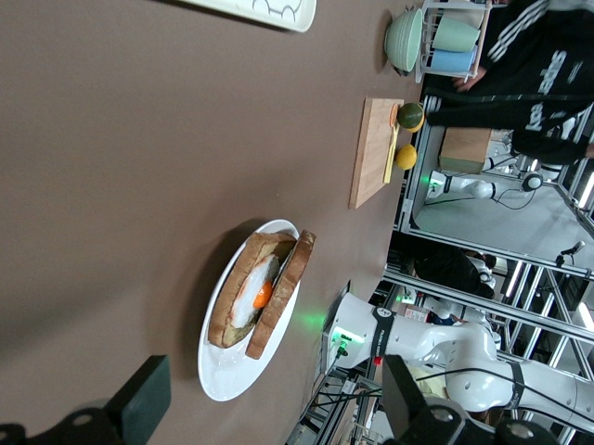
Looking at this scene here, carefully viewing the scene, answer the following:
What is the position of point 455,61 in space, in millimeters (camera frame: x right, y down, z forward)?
(451, -480, 1036)

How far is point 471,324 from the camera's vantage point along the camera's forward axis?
35.98 inches

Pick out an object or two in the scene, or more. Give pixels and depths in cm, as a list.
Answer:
- slice (283, 297): 37.7 cm
- egg (262, 295): 38.8 cm
- plate (224, 375): 41.9 cm

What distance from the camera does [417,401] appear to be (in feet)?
0.374

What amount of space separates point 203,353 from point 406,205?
6.412 feet

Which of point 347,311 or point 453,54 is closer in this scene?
point 347,311

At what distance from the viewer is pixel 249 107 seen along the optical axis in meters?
0.372

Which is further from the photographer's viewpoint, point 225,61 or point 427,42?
point 427,42

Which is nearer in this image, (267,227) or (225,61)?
(225,61)

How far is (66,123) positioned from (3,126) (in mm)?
32

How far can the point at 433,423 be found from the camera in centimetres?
9.9

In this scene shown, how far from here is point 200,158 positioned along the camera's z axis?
0.324 m

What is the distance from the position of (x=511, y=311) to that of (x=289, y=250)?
139.8cm

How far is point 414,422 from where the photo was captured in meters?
0.102

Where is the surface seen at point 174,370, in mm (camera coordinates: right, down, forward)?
(-129, 147, 366)

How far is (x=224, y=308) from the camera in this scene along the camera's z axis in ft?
1.189

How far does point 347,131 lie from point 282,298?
1.363ft

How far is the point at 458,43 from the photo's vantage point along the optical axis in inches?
38.84
